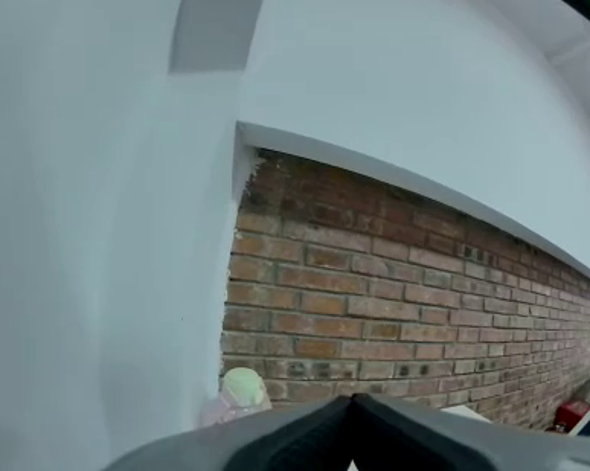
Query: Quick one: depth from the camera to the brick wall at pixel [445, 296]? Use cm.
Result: 60.0
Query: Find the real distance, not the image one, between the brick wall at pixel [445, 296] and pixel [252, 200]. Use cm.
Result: 63.2
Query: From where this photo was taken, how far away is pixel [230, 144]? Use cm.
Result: 46.9
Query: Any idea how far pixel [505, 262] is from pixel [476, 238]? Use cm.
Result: 20.0
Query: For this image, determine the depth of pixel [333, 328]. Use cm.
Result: 54.2
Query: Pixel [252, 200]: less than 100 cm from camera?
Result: Yes
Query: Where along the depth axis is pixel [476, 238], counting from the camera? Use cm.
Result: 65.9
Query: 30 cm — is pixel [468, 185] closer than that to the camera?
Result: No
